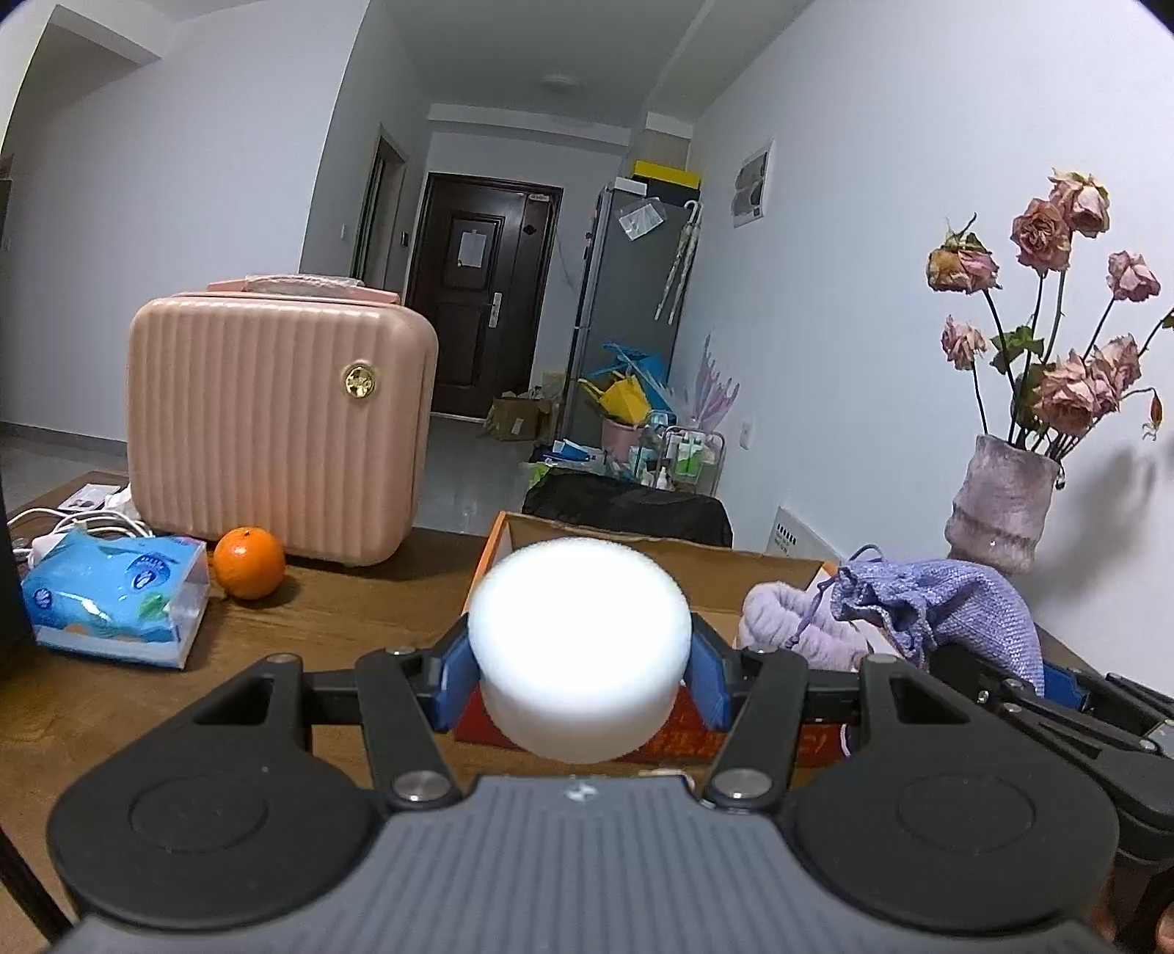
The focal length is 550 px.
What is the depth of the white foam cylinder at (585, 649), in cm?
13.3
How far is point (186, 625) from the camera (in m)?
0.31
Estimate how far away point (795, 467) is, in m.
1.57
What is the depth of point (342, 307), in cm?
40.1
